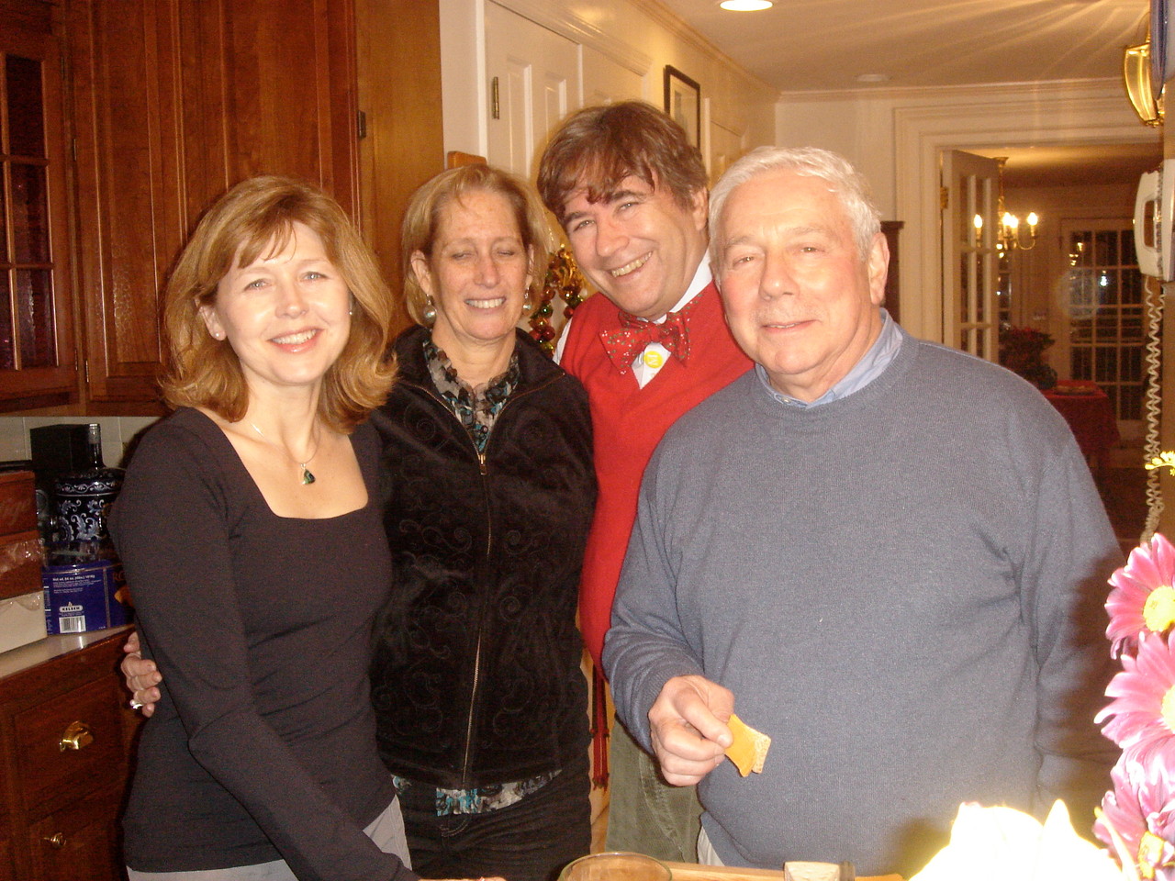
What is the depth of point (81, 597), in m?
2.326
